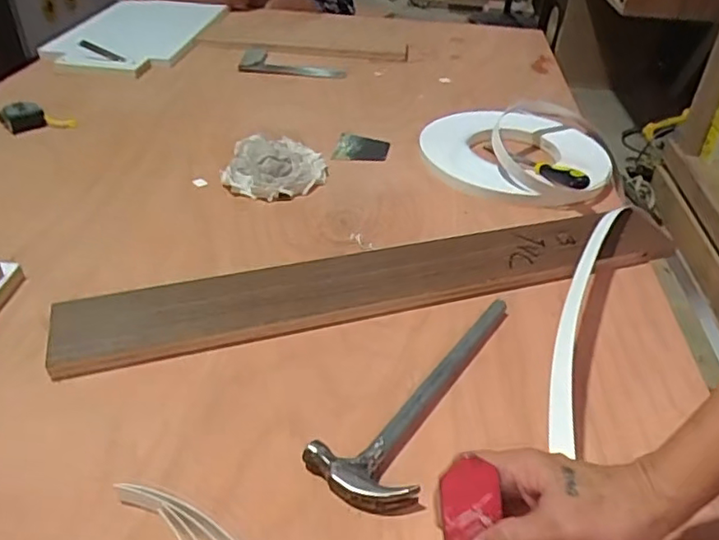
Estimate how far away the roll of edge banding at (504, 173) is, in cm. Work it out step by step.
Edge pixels: (418, 139), (613, 175)
Actual size ≈ 34.0 cm
Apparent size = sqrt((613 - 418)^2 + (175 - 139)^2) = 198 px
Focal length ≈ 590 px
Depth = focal length * actual size / apparent size = 590 * 34.0 / 198 = 101.3 cm
